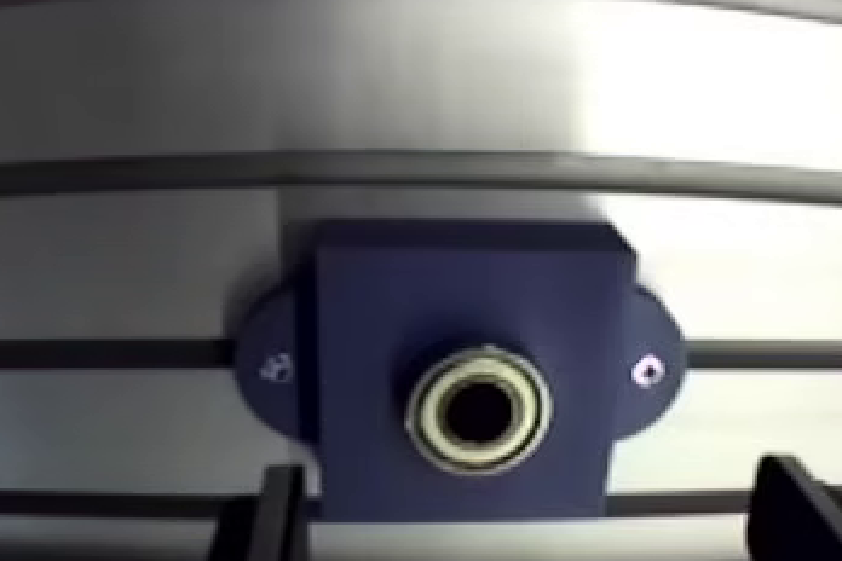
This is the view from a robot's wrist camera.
Question: Judging by the image, how wide do you think the blue housing is?
A: 13.9 cm
B: 7.7 cm
C: 4.3 cm
D: 25.0 cm
Answer: B

Question: What's your best estimate of how long the blue housing is?
A: 11.8 cm
B: 17.6 cm
Answer: A

Question: Taking depth into account, what's the distance between the bearing seen at (480,407) and the blue housing seen at (390,303)?
A: 0.8 cm
B: 0.4 cm
C: 1.6 cm
D: 3.3 cm
Answer: D

